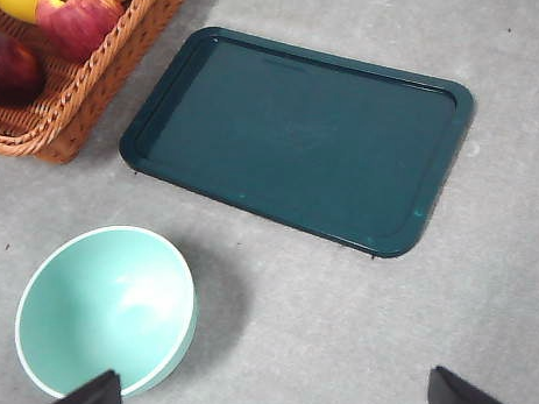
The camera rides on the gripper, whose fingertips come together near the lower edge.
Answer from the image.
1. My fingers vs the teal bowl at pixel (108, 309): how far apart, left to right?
left: 0.13 m
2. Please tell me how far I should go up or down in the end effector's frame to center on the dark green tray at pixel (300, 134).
up: 0.01 m
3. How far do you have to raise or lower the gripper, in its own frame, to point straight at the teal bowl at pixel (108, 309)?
down: 0.11 m
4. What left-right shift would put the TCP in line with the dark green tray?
right: 0.02 m
